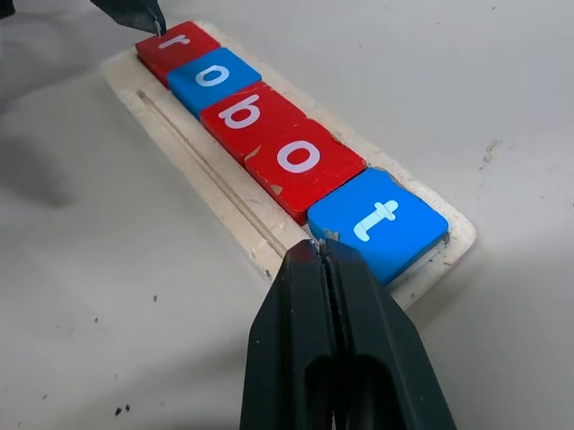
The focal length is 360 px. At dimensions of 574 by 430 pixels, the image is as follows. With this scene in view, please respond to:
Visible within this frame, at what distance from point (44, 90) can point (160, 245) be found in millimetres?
115

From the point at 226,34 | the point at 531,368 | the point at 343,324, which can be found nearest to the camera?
the point at 343,324

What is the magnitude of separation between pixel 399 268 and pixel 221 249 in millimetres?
55

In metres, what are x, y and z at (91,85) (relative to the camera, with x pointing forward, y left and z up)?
(0.169, 0.092, 0.063)

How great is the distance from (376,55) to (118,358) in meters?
0.161

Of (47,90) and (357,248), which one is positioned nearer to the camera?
(357,248)

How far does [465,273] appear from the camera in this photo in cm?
10.4

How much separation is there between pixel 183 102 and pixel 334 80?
0.067 m

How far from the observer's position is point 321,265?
8.4cm

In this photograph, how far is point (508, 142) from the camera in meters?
0.129

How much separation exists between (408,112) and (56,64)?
0.175 metres

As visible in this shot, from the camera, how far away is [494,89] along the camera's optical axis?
14.6 centimetres

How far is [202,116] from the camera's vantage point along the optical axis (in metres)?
0.137

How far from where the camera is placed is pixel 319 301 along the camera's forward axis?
0.068 meters

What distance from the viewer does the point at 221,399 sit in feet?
0.294

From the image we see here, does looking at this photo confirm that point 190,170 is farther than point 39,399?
Yes

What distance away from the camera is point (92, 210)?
0.417ft

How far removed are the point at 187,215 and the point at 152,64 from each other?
0.083 metres

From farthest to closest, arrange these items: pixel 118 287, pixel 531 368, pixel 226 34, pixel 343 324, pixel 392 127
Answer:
pixel 226 34 → pixel 392 127 → pixel 118 287 → pixel 531 368 → pixel 343 324

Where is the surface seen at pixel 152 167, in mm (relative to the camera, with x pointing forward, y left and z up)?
(136, 50, 18)

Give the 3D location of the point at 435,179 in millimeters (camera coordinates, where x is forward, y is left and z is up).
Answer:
(123, -54, 12)

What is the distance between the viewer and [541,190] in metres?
0.117

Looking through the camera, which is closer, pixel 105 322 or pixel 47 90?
pixel 105 322
